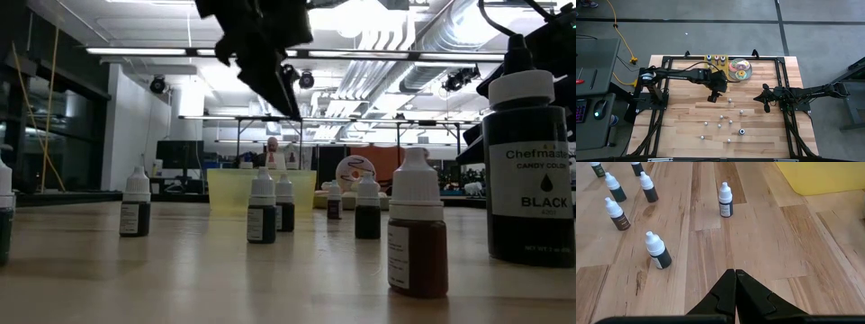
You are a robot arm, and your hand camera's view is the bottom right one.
jaw alignment to the yellow tray at pixel (830, 170):
right 15 cm; up 6 cm
jaw tip to the food coloring bottles at pixel (725, 200) distance:
16 cm
the yellow tray at pixel (830, 170) along-axis distance ahead of gripper:
18 cm
